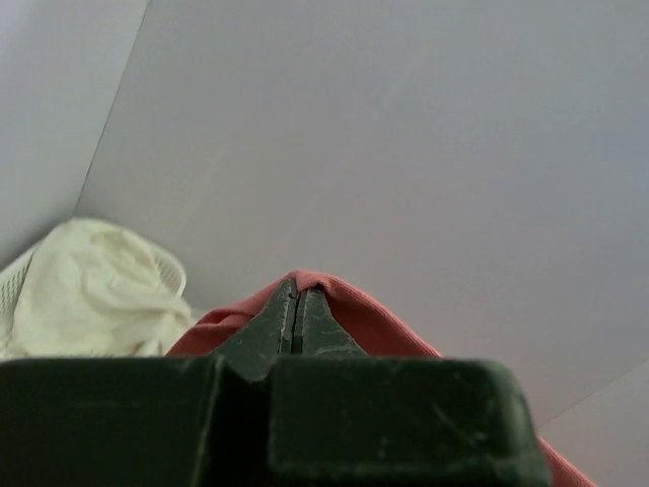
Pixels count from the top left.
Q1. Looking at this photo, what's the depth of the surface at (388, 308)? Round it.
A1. It's roughly 86 centimeters from the lens.

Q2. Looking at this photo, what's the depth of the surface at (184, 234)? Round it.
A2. It's roughly 80 centimeters from the lens.

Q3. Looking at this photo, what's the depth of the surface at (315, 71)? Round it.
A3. It's roughly 63 centimeters from the lens.

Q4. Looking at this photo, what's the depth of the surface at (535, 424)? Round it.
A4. It's roughly 102 centimeters from the lens.

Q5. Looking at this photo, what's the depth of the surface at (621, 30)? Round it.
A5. It's roughly 58 centimeters from the lens.

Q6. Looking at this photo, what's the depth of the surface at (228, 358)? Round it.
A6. It's roughly 8 centimeters from the lens.

